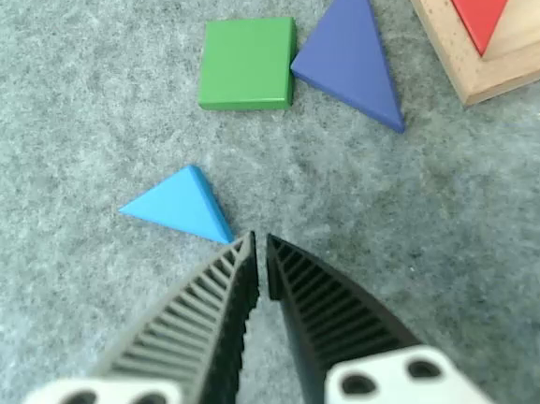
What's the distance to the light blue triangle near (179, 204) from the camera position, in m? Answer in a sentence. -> The light blue triangle near (179, 204) appears at a camera distance of 0.150 m.
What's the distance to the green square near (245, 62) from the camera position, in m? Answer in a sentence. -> The green square near (245, 62) appears at a camera distance of 0.161 m.
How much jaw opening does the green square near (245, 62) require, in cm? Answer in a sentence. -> Edge to edge, the green square near (245, 62) spans 3.5 cm.
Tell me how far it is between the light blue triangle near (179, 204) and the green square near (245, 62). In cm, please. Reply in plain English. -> Straight-line distance, the light blue triangle near (179, 204) to the green square near (245, 62): 5.9 cm.
